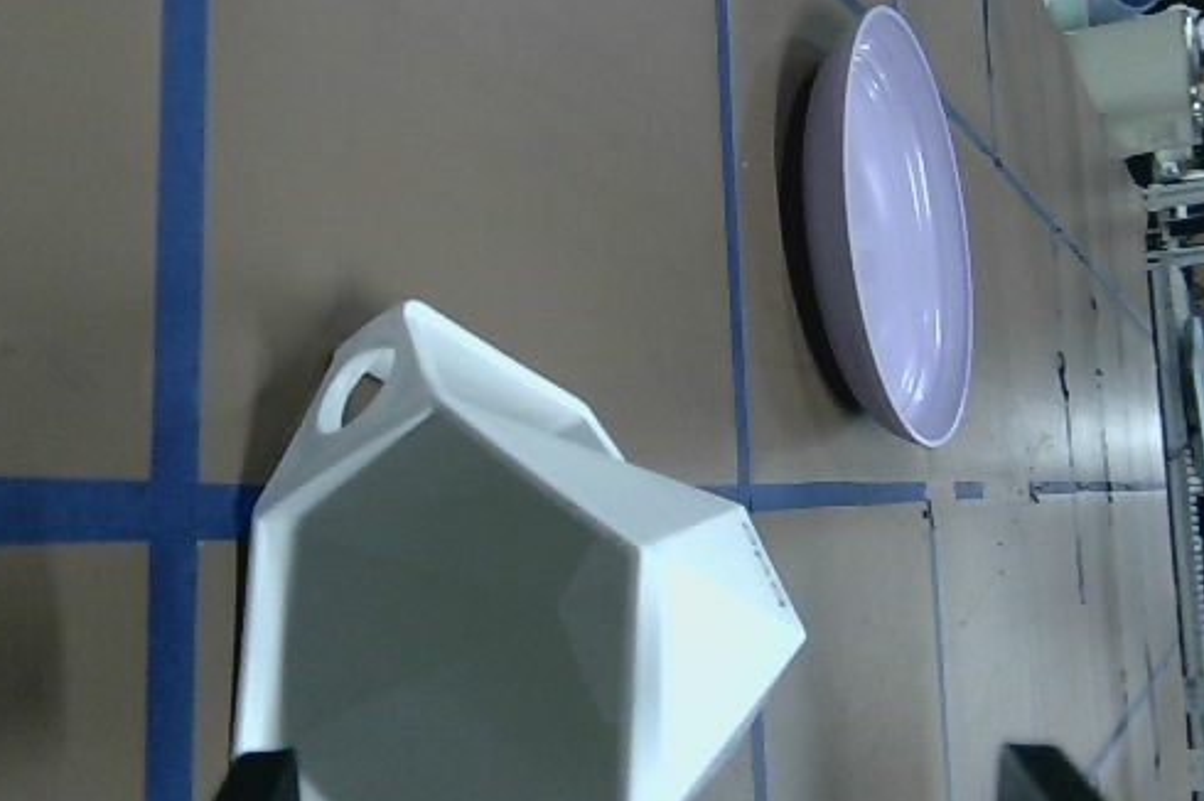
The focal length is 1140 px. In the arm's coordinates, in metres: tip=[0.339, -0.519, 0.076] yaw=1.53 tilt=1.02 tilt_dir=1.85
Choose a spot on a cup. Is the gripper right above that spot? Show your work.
Cup: at (509, 721)
Where the gripper would land: (571, 752)
Error right in the picture ≈ 0.000 m
Error up in the picture ≈ 0.004 m
Picture right, in the arm's axes = (cos(yaw), sin(yaw)) = (cos(1.53), sin(1.53)) = (0.041, 0.999)
Picture up, in the arm's axes = (-sin(yaw), cos(yaw)) = (-0.999, 0.041)
Move = error right · picture right + error up · picture up = 0.000 · (0.041, 0.999) + 0.004 · (-0.999, 0.041) = (-0.004, 0.000) m
Goal = tip + move = (0.339, -0.519) + (-0.004, 0.000) = (0.335, -0.519) m
Length of the move = √((-0.004)² + 0.000²) = 0.004 m
Lined up (within 0.02 m)? 0.004 < 0.02, so yes
